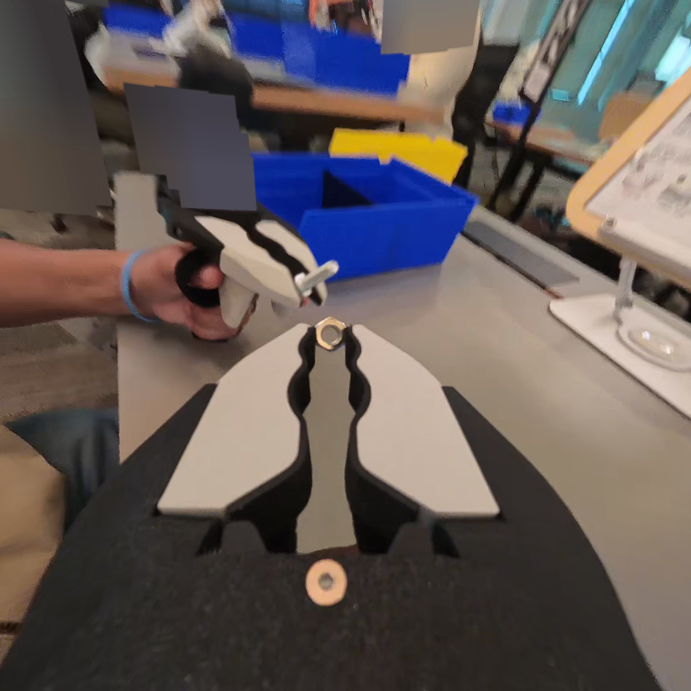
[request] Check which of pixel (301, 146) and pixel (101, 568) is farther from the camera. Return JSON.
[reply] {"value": "pixel (301, 146)"}
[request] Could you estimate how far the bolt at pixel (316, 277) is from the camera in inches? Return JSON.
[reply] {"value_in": 7.7}
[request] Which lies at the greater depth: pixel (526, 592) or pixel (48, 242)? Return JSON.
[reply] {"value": "pixel (48, 242)"}
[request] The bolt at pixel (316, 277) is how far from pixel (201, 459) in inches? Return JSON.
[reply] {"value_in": 5.6}
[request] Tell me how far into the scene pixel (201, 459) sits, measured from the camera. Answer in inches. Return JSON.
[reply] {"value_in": 2.8}
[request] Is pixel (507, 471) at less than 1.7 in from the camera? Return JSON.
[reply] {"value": false}
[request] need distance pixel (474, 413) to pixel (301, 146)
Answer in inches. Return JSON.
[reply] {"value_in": 36.1}
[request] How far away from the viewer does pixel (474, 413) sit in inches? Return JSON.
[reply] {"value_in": 3.4}
